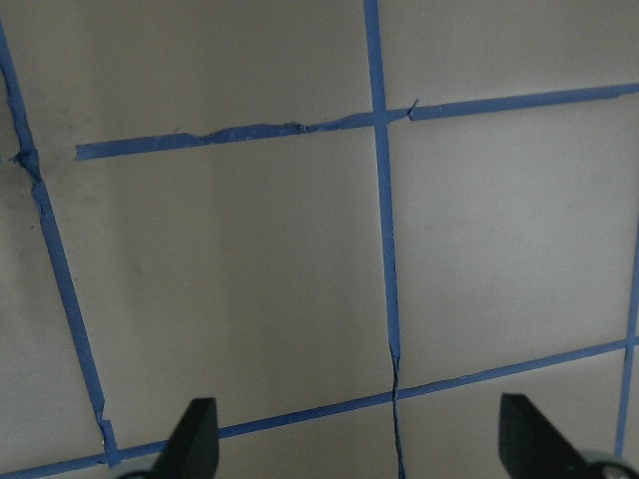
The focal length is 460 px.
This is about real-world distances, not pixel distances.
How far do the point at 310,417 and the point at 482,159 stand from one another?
0.259 metres

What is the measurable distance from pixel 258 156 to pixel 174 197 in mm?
66

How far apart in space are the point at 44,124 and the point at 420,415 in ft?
1.240

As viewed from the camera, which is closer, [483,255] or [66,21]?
[66,21]

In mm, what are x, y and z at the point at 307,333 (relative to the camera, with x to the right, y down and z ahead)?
(-15, 79, 375)

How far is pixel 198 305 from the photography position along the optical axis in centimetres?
35.0

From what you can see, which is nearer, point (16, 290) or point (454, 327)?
point (16, 290)

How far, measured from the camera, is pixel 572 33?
1.150 ft

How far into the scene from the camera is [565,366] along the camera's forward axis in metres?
0.440

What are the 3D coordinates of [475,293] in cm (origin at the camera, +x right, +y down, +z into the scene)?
(12.9, 4.9, 39.7)

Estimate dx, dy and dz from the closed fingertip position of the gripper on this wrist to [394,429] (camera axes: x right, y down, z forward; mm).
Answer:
(52, 115, 259)

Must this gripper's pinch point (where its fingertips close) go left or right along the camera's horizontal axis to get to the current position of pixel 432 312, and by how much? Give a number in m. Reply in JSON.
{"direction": "right", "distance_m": 0.080}

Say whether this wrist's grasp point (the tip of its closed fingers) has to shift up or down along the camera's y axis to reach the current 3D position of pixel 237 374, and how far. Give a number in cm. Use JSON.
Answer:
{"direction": "down", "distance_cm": 5.2}

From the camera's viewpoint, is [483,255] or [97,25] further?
[483,255]

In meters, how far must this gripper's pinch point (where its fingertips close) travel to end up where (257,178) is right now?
0.210

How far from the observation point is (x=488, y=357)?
41.8 centimetres

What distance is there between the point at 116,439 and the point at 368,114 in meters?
0.322

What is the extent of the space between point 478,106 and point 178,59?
0.220m

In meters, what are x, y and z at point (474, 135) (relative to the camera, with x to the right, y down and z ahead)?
(0.115, -0.078, 0.357)

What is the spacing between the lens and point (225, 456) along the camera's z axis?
0.391 m

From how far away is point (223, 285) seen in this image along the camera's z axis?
13.78 inches

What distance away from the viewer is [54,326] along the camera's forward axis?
333mm

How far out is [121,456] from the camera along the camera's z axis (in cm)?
37.2

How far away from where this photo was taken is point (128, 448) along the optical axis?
14.61 inches

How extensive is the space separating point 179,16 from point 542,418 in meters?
0.298
